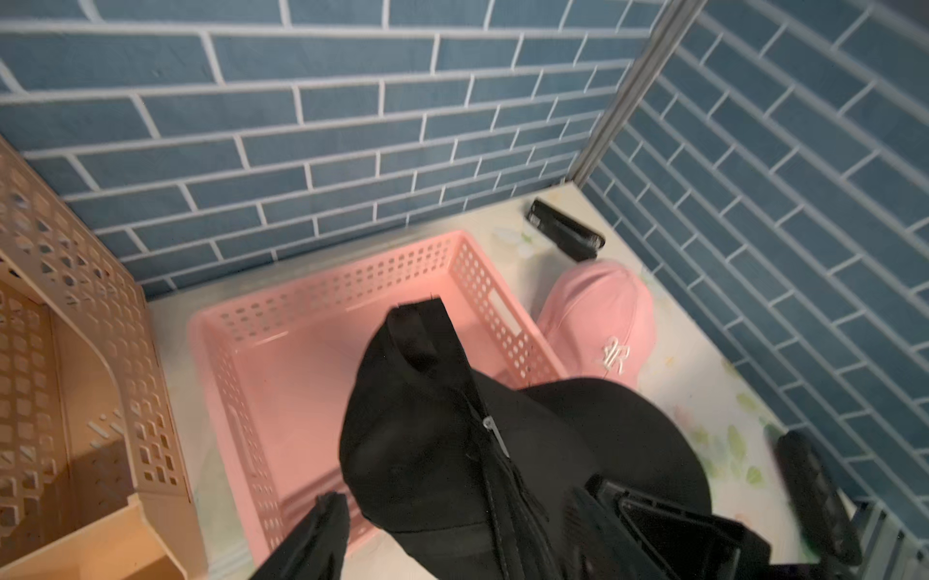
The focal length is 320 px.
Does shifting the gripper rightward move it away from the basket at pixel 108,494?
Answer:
yes
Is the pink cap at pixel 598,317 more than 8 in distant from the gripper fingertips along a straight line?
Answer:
yes
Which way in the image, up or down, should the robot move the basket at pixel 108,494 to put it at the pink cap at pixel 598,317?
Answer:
up
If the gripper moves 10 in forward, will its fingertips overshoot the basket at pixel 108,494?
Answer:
yes
